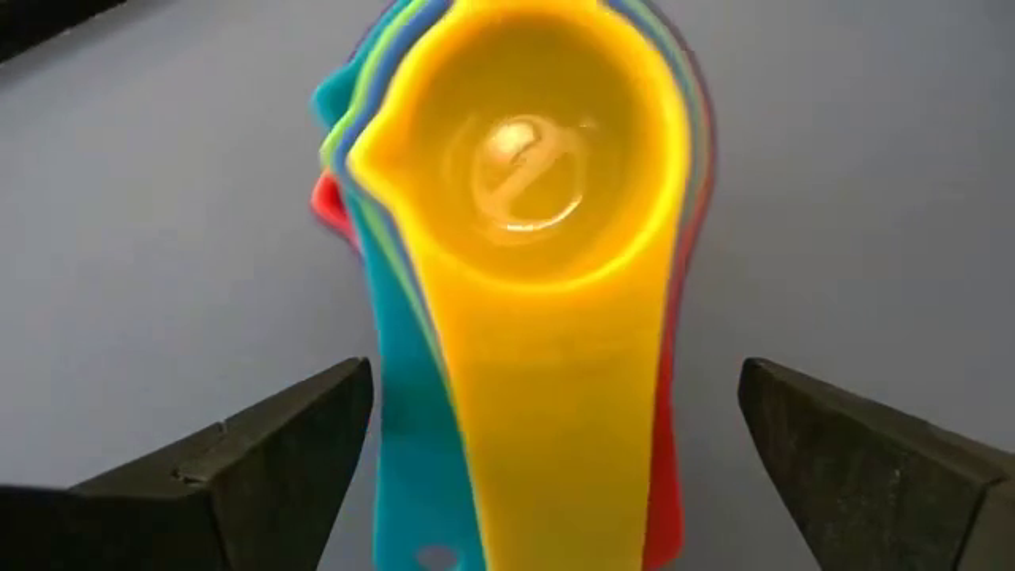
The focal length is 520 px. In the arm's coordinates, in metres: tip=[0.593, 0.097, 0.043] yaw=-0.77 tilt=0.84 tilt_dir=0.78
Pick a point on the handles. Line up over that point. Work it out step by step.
Handles: pixel (540, 429)
Spot straight below the gripper: (559, 379)
Error right in the image ≈ -0.005 m
Error up in the image ≈ -0.013 m
Image right, in the arm's axes = (cos(yaw), sin(yaw)) = (cos(-0.77), sin(-0.77)) = (0.718, -0.696)
Image up, in the arm's axes = (-sin(yaw), cos(yaw)) = (0.696, 0.718)
Move = error right * image right + error up * image up = -0.005 * (0.718, -0.696) + (-0.013) * (0.696, 0.718) = (-0.013, -0.006) m
Target = tip + move = (0.593, 0.097) + (-0.013, -0.006) = (0.580, 0.091) m
Length of the move = sqrt((-0.013)^2 + (-0.006)^2) = 0.014 m
Lined up before moving (within 0.02 m)? 0.014 < 0.02, so yes
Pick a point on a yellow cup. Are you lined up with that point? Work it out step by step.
Yellow cup: pixel (532, 151)
Spot straight below the gripper: (559, 379)
Error right in the image ≈ -0.007 m
Error up in the image ≈ 0.034 m
Image right, in the arm's axes = (cos(yaw), sin(yaw)) = (cos(-0.77), sin(-0.77)) = (0.718, -0.696)
Image up, in the arm's axes = (-sin(yaw), cos(yaw)) = (0.696, 0.718)
Move = error right * image right + error up * image up = -0.007 * (0.718, -0.696) + 0.034 * (0.696, 0.718) = (0.019, 0.029) m
Target = tip + move = (0.593, 0.097) + (0.019, 0.029) = (0.612, 0.126) m
Length of the move = sqrt(0.019^2 + 0.029^2) = 0.035 m
Lined up (within 0.02 m)? 0.035 >= 0.02, so no
